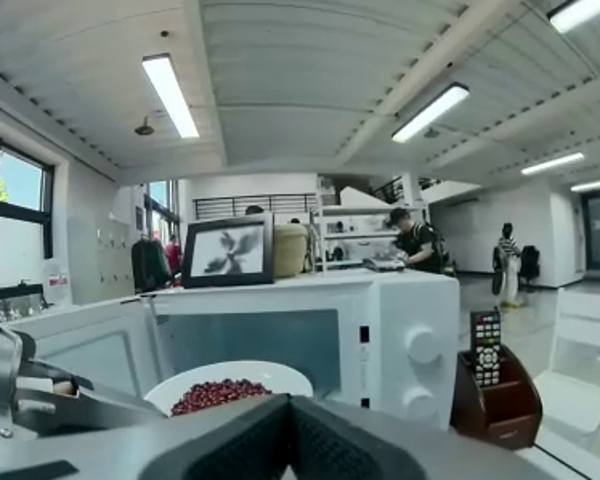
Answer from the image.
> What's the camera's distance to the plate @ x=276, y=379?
22.2 cm
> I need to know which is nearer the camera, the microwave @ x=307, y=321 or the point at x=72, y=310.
the point at x=72, y=310
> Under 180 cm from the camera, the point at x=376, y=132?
no
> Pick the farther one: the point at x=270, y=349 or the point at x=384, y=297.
the point at x=270, y=349
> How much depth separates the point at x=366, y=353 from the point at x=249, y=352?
26.1 cm
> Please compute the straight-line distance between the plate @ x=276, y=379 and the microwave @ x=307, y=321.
30.6 cm
